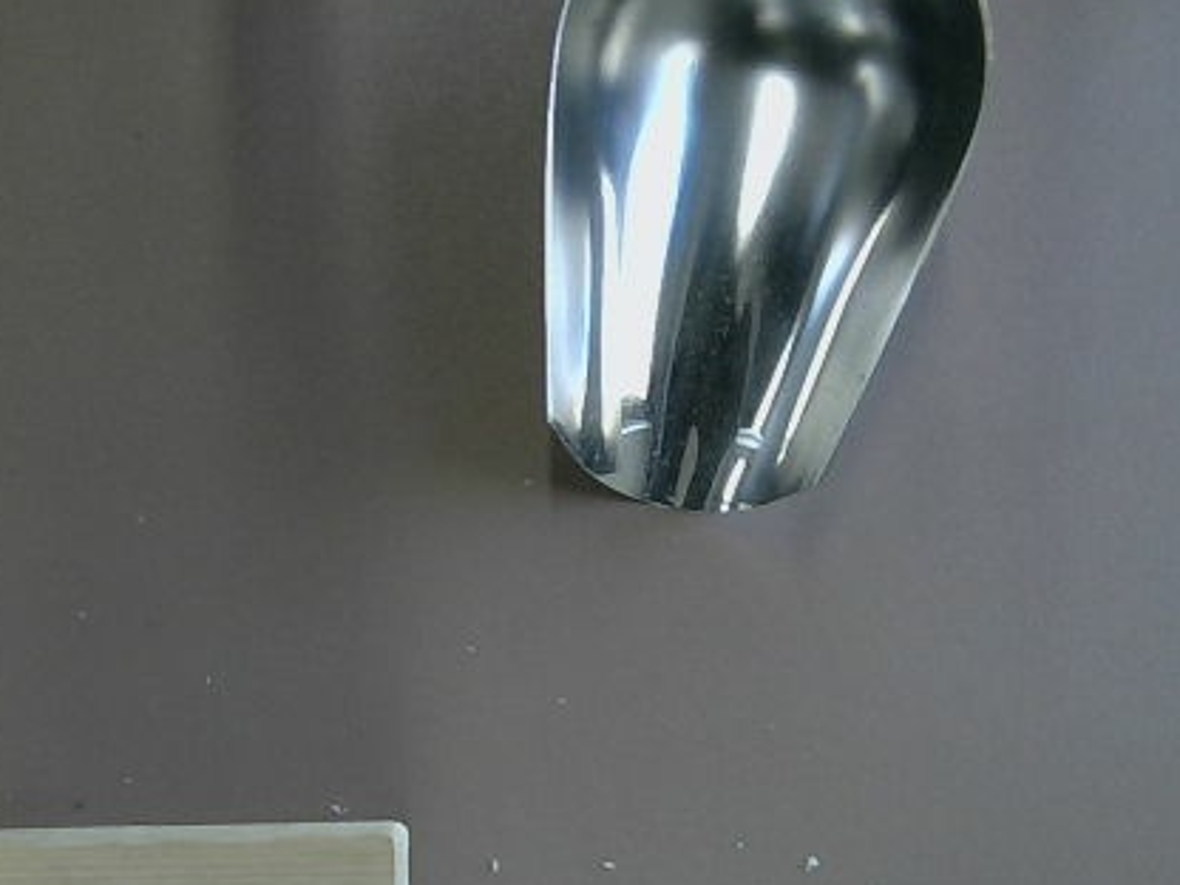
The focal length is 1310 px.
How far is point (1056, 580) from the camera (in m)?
0.337
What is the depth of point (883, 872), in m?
0.339
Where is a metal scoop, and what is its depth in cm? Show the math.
Pixel: (770, 86)
Edges: (550, 210), (938, 219)
Apparent span = √((938 − 550)² + (219 − 210)²) = 388 px
Real span ≈ 9.2 cm
Depth = focal length × real span ÷ apparent span = 1310 × 9.2 ÷ 388 = 31.1 cm
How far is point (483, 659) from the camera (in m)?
0.337
